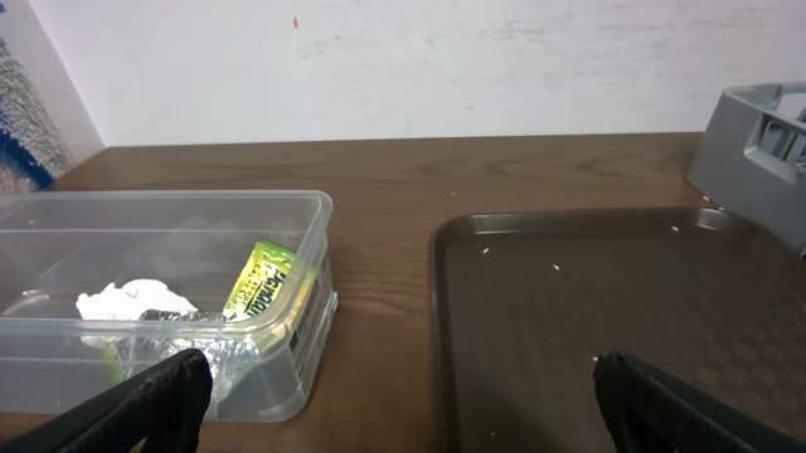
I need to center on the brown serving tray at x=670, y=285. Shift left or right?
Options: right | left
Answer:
right
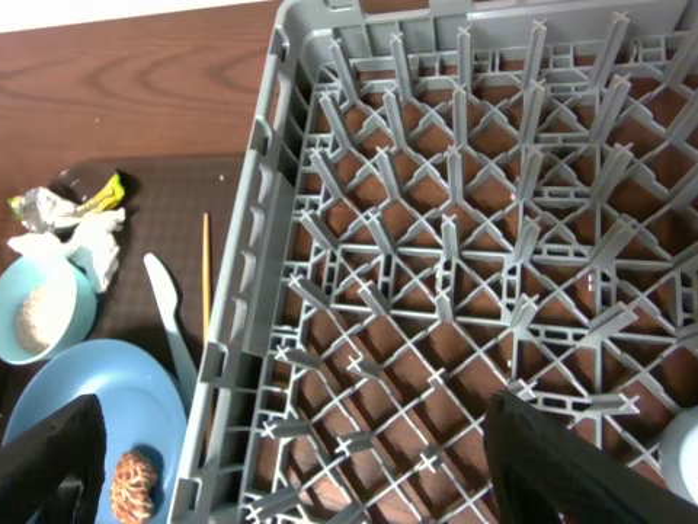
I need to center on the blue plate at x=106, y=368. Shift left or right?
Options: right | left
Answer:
left
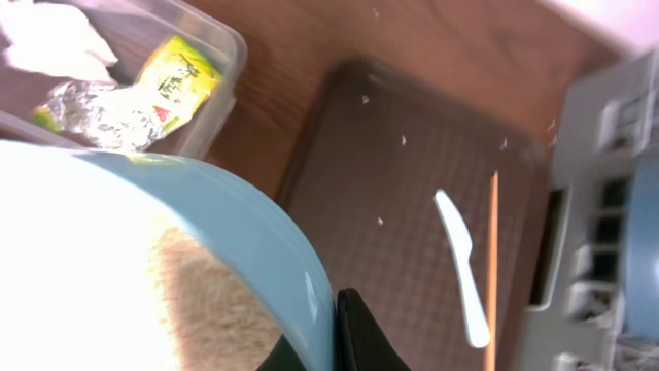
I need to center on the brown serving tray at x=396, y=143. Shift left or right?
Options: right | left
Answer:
right
